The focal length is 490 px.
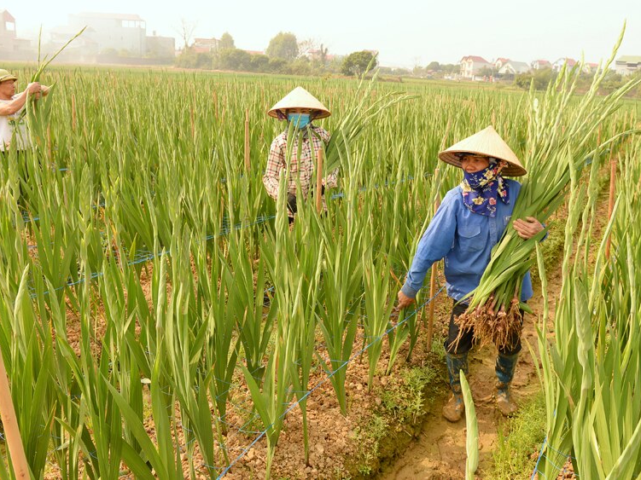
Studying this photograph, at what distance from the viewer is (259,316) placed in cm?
179

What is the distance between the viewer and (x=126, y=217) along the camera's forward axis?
2.59 metres

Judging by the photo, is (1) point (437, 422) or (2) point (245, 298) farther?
(1) point (437, 422)

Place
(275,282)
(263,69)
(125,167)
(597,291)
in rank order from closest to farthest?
(597,291)
(275,282)
(125,167)
(263,69)

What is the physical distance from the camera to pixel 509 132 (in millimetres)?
5638

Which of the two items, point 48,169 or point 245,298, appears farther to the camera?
point 48,169

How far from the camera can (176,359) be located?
1.22m

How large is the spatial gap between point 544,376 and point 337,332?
80cm

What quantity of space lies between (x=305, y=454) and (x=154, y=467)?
28.9 inches

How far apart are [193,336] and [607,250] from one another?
1.87m

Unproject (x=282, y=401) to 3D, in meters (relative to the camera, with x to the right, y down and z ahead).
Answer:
(-0.11, 0.48, 1.46)

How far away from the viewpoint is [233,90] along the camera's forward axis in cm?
815

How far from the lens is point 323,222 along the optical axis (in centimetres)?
218

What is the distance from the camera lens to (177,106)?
533 centimetres

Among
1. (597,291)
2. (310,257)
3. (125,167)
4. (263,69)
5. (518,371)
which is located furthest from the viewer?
(263,69)

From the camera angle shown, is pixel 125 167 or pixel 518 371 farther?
pixel 125 167

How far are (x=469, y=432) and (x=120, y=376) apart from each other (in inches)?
34.9

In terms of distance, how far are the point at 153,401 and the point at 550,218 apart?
4.43m

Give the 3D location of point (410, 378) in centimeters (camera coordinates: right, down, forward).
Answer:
(42, 65, 229)

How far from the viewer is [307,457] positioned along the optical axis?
70.4 inches

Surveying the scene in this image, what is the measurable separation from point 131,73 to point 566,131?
594 inches

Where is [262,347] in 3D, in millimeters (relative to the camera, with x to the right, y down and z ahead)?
(-212, 394, 1807)

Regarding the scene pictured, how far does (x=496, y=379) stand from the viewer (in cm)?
245
